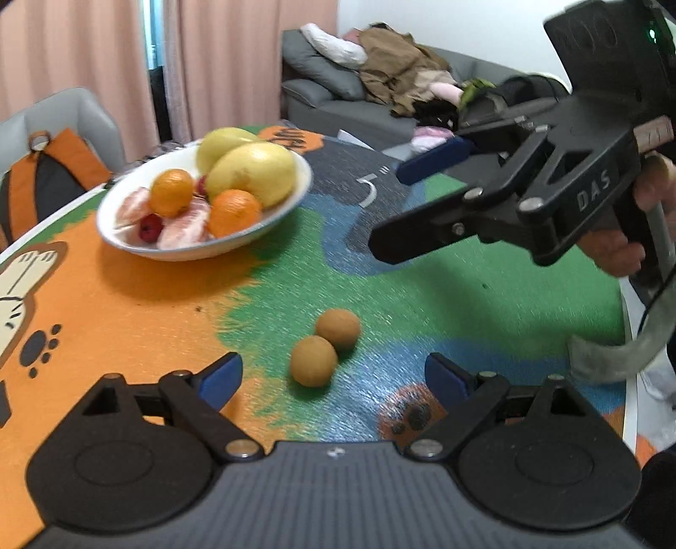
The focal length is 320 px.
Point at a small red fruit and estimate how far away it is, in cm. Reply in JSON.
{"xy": [151, 225], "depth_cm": 22.8}
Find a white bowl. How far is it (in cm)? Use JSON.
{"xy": [181, 158], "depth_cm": 31.0}
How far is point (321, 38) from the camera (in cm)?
161.5
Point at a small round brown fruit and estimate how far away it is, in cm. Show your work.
Location: (313, 362)
Edges: (302, 385), (323, 338)
Span in pixels = sqrt((323 - 302)**2 + (385 - 338)**2) = 51 px
Actual span ~ 2.7 cm
Depth = focal length * actual span / span in pixels = 320 * 2.7 / 51 = 16.9 cm
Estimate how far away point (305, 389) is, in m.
0.170
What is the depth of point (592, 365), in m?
0.178
